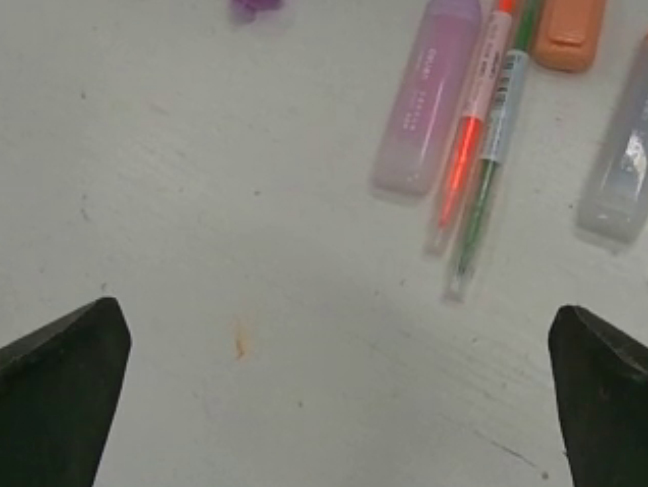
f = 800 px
Question: Need to know if point (638, 188) is further from the camera than point (304, 13).
[A] Yes
[B] No
Answer: [B]

Question: camera distance: point (117, 96) less than point (418, 408)?
[A] No
[B] Yes
Answer: [A]

Question: Find the depth of point (320, 39).
[A] 1.547 metres
[B] 0.341 metres
[C] 0.160 metres
[D] 0.726 metres
Answer: [B]

Question: Let me know the depth of point (151, 64).
[A] 0.356 metres
[B] 0.520 metres
Answer: [A]

Question: Point (312, 62) is how far from the camera?
[A] 0.338 metres
[B] 0.481 metres
Answer: [A]

Question: distance point (312, 62) and point (638, 188)
[A] 0.085 metres
[B] 0.143 metres
Answer: [B]

